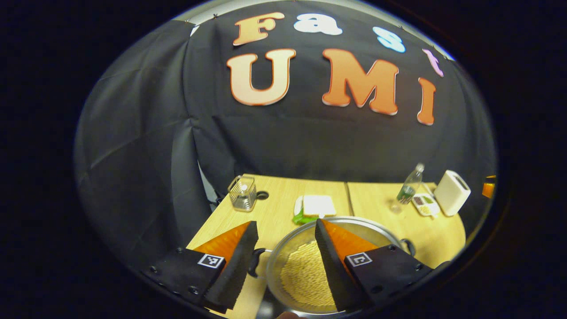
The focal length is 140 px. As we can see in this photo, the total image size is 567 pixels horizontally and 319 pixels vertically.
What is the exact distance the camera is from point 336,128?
558 millimetres

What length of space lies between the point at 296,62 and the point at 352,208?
672 mm

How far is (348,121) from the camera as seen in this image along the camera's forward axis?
0.530 meters

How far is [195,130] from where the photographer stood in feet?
2.308

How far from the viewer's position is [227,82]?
55.1 centimetres

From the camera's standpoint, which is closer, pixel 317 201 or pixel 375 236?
pixel 375 236

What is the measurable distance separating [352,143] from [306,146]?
20.9 cm

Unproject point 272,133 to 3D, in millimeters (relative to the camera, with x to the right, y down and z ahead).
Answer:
(-44, -147, 626)

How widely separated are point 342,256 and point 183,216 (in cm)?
88.6

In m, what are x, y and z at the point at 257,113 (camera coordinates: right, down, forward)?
(-0.112, -0.247, 0.599)

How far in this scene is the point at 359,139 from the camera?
55.7 cm

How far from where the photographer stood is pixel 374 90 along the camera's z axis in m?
0.432

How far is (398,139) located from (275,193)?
0.639 meters

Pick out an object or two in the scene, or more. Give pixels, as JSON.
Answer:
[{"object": "pot", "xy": [305, 270]}]

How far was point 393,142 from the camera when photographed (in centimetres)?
52.2

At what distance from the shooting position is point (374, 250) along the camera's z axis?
0.211 feet

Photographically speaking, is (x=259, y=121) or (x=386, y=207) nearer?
(x=386, y=207)

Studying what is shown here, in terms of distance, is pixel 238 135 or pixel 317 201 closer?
pixel 317 201
